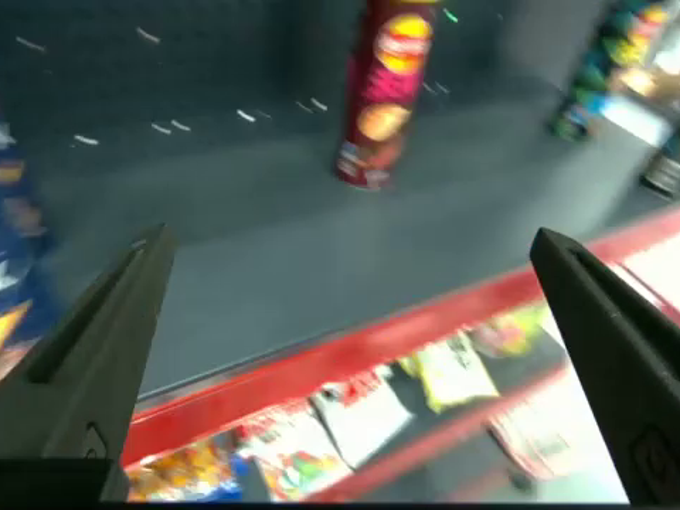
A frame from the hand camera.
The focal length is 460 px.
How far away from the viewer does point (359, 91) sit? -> 18.4 inches
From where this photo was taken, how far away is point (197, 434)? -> 13.1 inches
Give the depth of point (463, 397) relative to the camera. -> 32.2 inches
